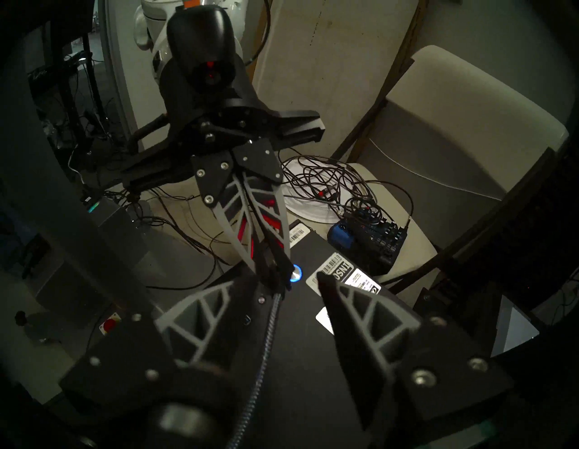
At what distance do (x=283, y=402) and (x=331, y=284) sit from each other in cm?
11.0

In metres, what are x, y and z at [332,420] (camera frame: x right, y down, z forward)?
(0.033, 0.145, 0.136)

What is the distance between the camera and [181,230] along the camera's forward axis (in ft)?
3.309

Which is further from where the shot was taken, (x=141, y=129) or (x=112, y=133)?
(x=112, y=133)

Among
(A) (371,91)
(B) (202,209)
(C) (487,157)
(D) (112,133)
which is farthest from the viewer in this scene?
(D) (112,133)

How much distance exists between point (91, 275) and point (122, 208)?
276mm

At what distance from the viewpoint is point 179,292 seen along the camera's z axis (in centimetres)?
78.2

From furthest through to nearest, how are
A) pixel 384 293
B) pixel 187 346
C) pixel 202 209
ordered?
pixel 202 209 → pixel 384 293 → pixel 187 346

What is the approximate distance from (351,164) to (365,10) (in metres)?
0.524

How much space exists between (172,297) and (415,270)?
791 mm

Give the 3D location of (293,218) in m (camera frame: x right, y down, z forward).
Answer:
(0.016, -0.002, 0.553)

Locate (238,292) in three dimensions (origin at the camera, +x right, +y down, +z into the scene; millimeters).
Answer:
(-21, 31, 93)

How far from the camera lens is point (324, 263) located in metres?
0.224

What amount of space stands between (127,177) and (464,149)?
670 mm

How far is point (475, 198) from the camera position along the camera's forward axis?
762mm

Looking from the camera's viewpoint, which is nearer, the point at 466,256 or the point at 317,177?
the point at 317,177

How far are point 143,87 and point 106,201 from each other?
2.026 feet

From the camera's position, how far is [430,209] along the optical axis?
2.978ft

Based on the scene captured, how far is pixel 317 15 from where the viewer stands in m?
0.698

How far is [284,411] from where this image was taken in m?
0.138

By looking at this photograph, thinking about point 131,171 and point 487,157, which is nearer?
point 131,171

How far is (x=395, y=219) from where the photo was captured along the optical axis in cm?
60.9

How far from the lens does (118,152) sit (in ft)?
4.341
